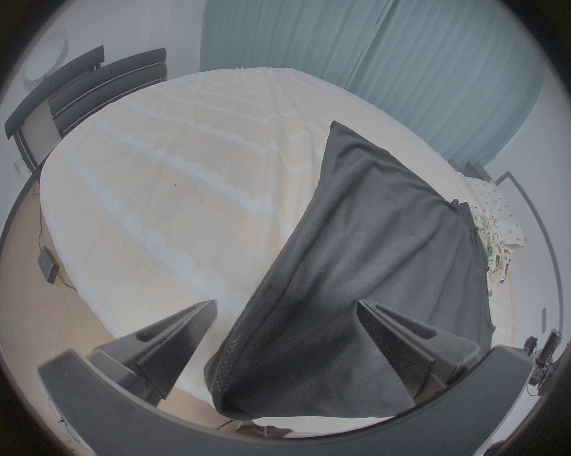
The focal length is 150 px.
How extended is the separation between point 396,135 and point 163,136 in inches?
29.15

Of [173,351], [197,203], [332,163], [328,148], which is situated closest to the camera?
[173,351]

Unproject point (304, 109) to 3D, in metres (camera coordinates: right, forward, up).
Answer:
(0.046, 0.304, 0.278)

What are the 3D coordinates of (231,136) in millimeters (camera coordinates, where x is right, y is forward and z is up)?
(-69, 179, 121)

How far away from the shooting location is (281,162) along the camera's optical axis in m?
0.167

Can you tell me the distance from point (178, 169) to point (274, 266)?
0.137 metres

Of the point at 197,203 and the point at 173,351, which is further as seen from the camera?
the point at 197,203

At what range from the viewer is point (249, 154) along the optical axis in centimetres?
16.6

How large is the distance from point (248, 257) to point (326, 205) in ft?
0.305

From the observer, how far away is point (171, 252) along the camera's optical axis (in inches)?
3.85

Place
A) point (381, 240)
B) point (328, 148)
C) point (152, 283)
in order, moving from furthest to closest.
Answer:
1. point (328, 148)
2. point (381, 240)
3. point (152, 283)

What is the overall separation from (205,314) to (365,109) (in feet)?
2.897

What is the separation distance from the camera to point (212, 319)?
0.084m

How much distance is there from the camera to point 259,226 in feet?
0.410

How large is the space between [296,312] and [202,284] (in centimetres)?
6.8

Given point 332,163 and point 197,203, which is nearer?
point 197,203

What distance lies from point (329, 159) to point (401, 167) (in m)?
0.201

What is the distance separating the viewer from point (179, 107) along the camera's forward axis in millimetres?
194

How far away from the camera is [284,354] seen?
82 millimetres

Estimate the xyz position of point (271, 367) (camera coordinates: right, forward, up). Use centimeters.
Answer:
(-0.8, 7.5, -8.7)

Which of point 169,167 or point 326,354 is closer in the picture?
point 326,354

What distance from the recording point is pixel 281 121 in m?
0.220

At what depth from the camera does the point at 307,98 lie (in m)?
0.374
